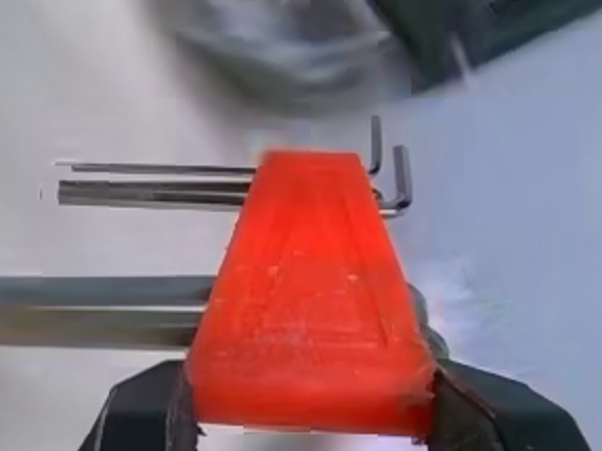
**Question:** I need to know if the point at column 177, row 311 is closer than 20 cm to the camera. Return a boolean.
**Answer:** True

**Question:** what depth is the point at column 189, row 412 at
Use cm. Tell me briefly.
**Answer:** About 8.7 cm.

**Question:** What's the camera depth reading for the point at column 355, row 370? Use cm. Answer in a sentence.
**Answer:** It's 9.3 cm away.

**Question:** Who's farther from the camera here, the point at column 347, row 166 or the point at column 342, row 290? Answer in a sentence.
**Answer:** That would be the point at column 347, row 166.

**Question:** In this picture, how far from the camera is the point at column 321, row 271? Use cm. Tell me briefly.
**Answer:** Estimated at 10.6 cm.

